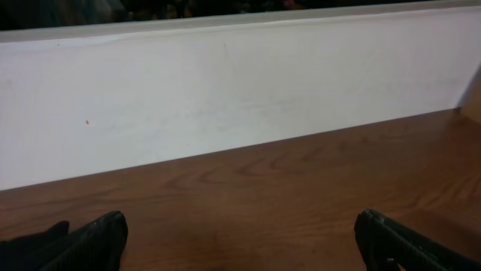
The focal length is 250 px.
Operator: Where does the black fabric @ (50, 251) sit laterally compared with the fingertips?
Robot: Left 4.8 cm.
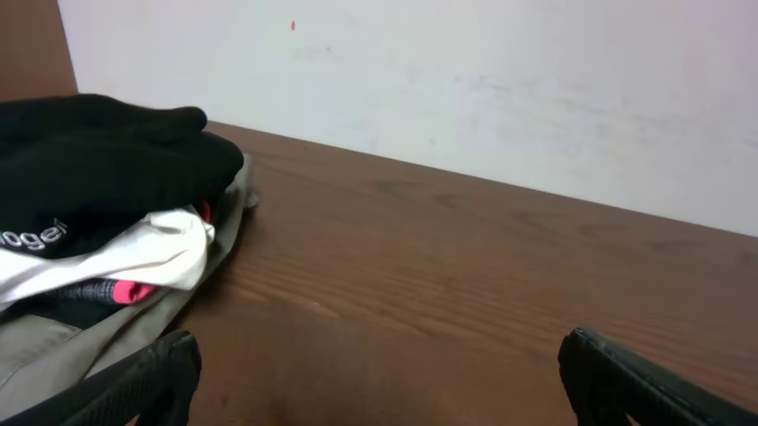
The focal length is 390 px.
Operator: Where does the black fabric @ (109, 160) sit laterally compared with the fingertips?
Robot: Left 15.7 cm.
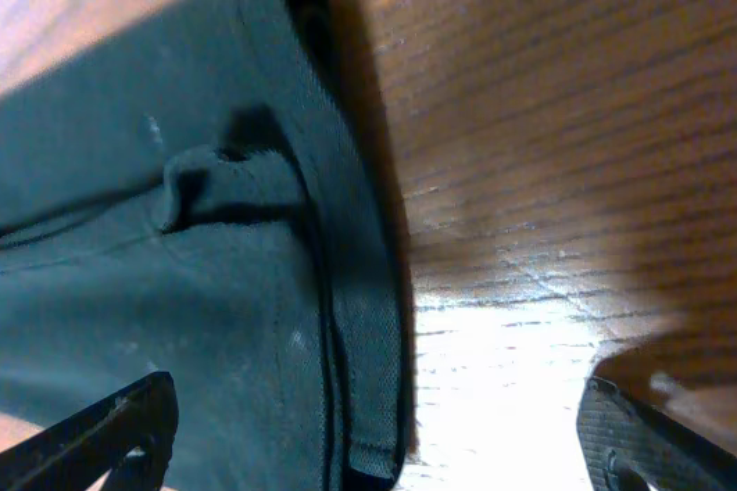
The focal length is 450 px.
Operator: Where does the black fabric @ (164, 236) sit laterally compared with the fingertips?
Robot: Left 7.2 cm.
